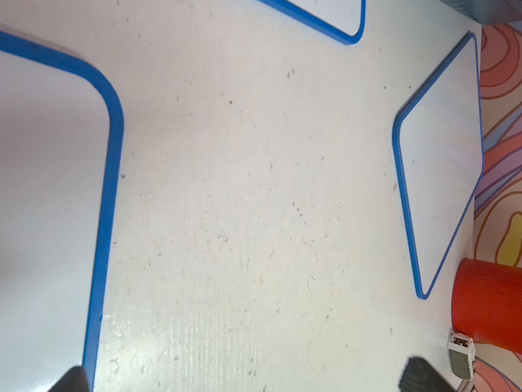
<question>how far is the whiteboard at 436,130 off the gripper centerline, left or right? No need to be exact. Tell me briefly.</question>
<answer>Laterally, the whiteboard at 436,130 lies away from the gripper tips by 24 cm right.</answer>
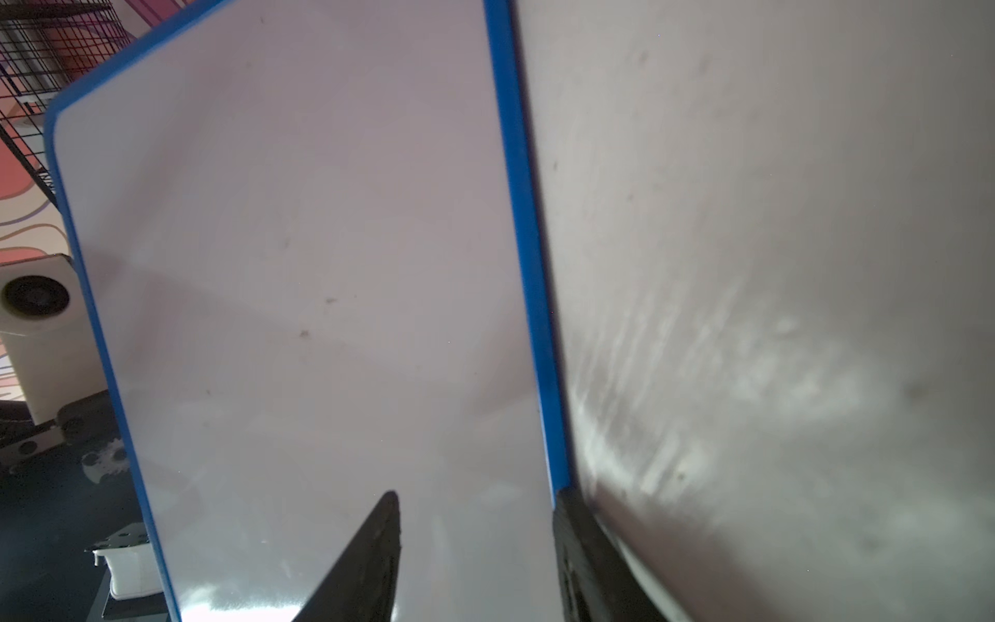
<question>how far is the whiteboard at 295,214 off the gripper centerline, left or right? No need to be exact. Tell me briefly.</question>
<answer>Laterally, the whiteboard at 295,214 lies away from the gripper tips by 6 cm left.</answer>
